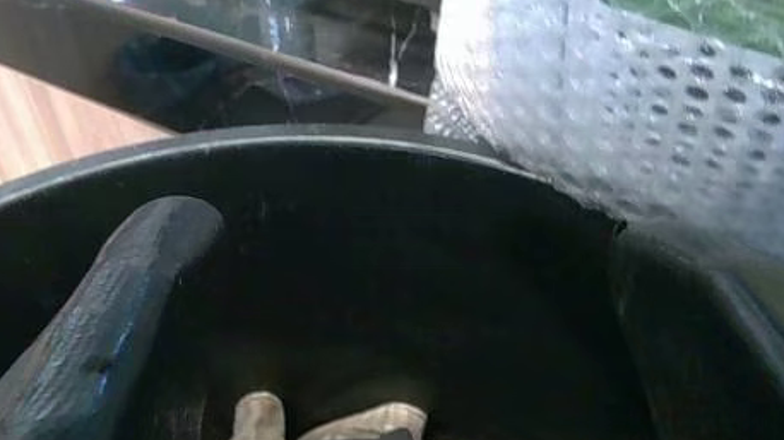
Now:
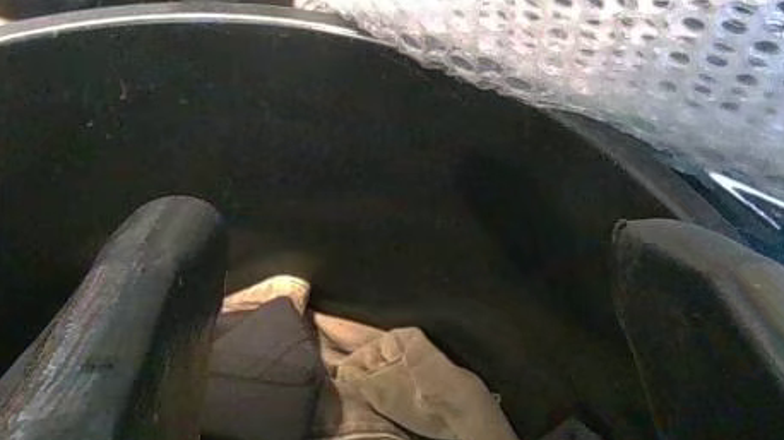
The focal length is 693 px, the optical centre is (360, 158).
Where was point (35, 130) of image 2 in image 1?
hidden
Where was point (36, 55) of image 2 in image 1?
[188, 171]
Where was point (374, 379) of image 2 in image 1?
out of view
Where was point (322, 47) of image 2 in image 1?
[472, 177]
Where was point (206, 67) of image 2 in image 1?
[349, 190]
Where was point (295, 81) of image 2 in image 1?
[439, 209]
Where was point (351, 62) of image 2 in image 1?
[501, 195]
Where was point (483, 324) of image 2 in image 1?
out of view
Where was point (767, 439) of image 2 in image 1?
on the gripper
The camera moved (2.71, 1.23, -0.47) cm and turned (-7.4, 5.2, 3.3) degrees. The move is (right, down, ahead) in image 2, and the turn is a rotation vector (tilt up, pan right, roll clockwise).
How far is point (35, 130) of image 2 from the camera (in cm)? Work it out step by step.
Same point in image 1: hidden, so can't triangulate
Estimated depth ≈ 22.9 cm
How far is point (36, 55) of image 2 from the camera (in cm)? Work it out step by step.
Same point in image 1: (188, 171)
Lens distortion: small
Without the rotation = (188, 171) rotated by (7.4, -5.2, -3.3) degrees = (117, 92)
Shift in x = 117 − 36 = 81 px
Pixels from centre = 117 − 360 = -243 px
Depth = (focal length × move right − pixels from centre × move ahead) ÷ shift = (693 × 2.71 − (-243) × (-0.47)) ÷ 81 = (1878.03 − 114.21) ÷ 81 = 1763.82 ÷ 81 = 21.8 cm
